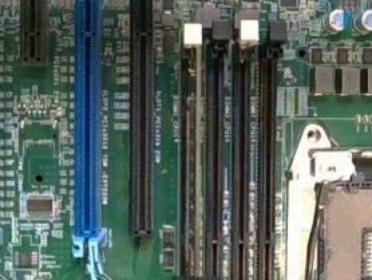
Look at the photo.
**Question:** At what distance from the camera does the surface at (253, 4) appear (cm)?
**Answer:** 20.5

**Question:** What distance separates the surface at (368, 143) from the camera (cm)?
**Answer:** 21.4

**Question:** What distance separates the surface at (130, 115) from the camera (cm)?
**Answer:** 20.1

**Question:** How far does the surface at (229, 210) lie from the point of view of this shot (cm)?
**Answer:** 21.1

**Question:** What's the distance from my viewpoint to the surface at (348, 193) (cm)?
**Answer:** 21.4

**Question:** What's the range from the camera to the surface at (315, 158) (cm)?
**Answer:** 21.2

**Question:** Can you tell how far the surface at (134, 49) is from the camera (cm)?
**Answer:** 19.3

